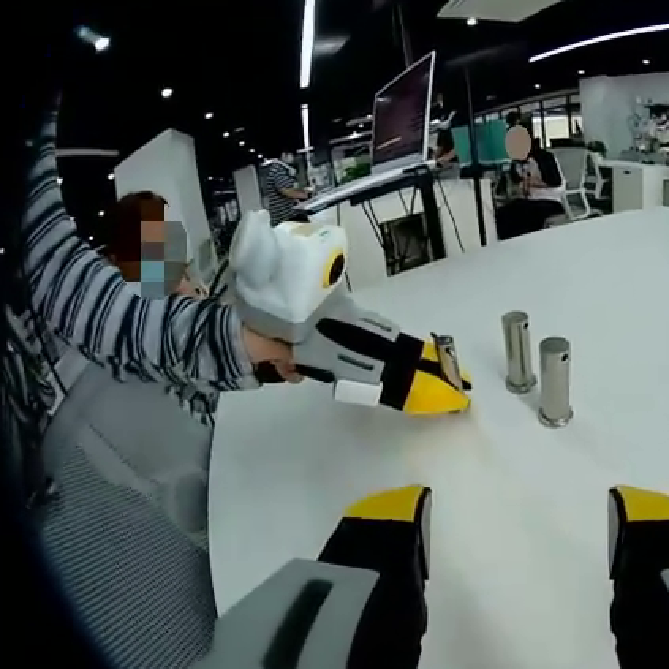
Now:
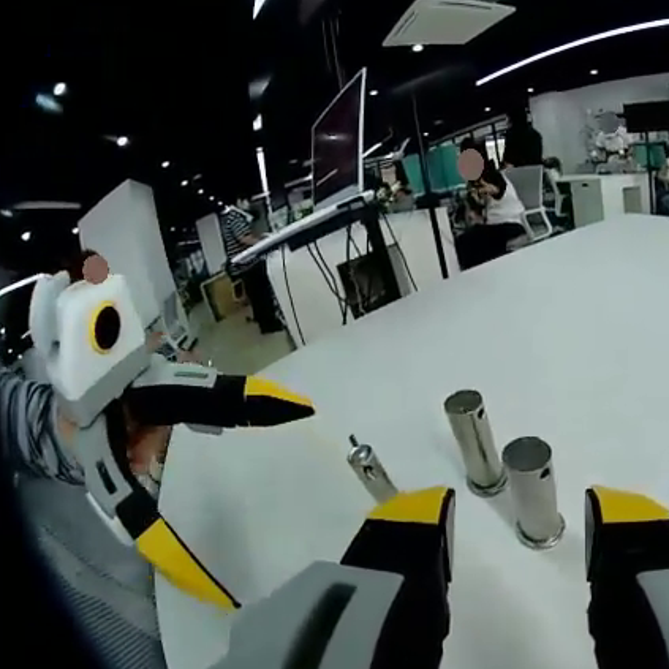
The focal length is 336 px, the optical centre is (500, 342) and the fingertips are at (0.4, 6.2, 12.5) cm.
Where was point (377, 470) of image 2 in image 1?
[452, 355]
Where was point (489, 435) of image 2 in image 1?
[528, 346]
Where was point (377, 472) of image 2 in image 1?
[452, 356]
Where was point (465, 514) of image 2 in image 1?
[503, 405]
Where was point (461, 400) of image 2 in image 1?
[513, 316]
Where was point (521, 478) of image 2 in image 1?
[548, 362]
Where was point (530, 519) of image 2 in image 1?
[550, 404]
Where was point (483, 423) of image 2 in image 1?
[526, 334]
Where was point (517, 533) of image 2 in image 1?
[539, 417]
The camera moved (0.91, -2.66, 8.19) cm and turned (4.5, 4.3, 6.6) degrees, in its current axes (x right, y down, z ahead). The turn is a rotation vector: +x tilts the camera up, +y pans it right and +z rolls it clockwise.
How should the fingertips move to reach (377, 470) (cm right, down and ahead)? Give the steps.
In image 1: (452, 355)
Lens distortion: too large to triangulate
Depth: about 13.9 cm
Right of the camera: about -5.7 cm
Down from the camera: about 5.9 cm
Offset = (right, down, depth) - fingertips = (-5.7, 5.9, 13.9) - (0.4, 6.2, 12.5) = (-6.1, -0.3, 1.4) cm
Between the fingers? no
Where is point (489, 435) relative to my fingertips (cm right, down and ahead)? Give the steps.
In image 1: (528, 346)
Lens distortion: small
Corrected for the turn = (528, 346) rotated by (-4.5, -4.3, -6.6) degrees = (505, 371)
Disparity in y = 371 - 435 = -64 px
Pixels from centre = 371 - 342 = 29 px
Depth = (focal length * move down - pixels from centre * move ahead) / disparity = (336 * (-2.66) - 29 * 8.19) / (-64) = (-893.76 - 237.51) / (-64) = -1131.27 / (-64) = 17.7 cm
Right of the camera = (x - centre x) * depth / focal length = (489 - 500) * 17.7 / 336 = -0.6 cm
Down from the camera = (y - centre y) * depth / focal length = (435 - 342) * 17.7 / 336 = 4.9 cm
Offset = (right, down, depth) - fingertips = (-0.6, 4.9, 17.7) - (0.4, 6.2, 12.5) = (-1.0, -1.3, 5.2) cm
Between the fingers? no
